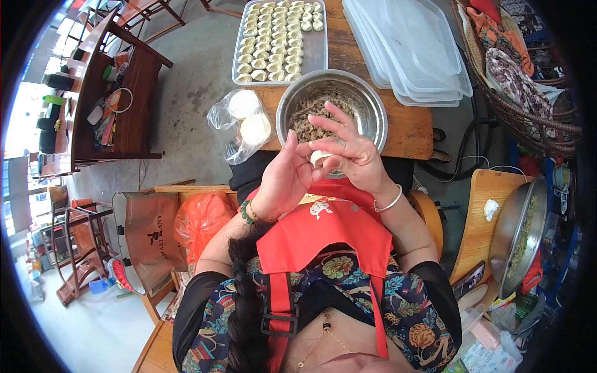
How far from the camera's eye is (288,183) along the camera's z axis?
285mm

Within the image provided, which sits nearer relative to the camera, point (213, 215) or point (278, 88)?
point (278, 88)

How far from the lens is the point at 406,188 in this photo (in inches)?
21.60

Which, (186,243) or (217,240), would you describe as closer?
(217,240)

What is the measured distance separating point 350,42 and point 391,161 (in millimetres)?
384

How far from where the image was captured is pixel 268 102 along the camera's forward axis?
47.9 cm

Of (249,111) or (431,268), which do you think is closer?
(431,268)

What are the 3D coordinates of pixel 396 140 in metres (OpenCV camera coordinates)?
(0.278, -0.120, 0.474)

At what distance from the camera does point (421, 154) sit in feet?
1.56

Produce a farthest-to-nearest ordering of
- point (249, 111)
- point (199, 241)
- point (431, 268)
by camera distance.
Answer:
point (199, 241) > point (249, 111) > point (431, 268)

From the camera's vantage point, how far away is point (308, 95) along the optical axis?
1.460 feet

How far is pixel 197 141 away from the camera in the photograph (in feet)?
3.45

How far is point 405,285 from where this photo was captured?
19.9cm

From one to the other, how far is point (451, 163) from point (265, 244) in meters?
1.34

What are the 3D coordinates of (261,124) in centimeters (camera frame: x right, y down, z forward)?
(-8.4, -14.1, 43.5)

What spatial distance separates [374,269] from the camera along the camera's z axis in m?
0.22

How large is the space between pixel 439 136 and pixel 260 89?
1.15 m

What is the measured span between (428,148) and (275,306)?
57.1 cm

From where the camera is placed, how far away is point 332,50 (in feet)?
1.49

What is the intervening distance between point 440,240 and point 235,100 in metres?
0.72

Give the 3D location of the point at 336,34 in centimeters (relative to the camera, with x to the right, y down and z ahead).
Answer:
(12.2, -45.5, 44.4)

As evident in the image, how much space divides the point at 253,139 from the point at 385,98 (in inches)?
14.96

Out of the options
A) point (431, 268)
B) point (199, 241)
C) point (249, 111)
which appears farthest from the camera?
point (199, 241)
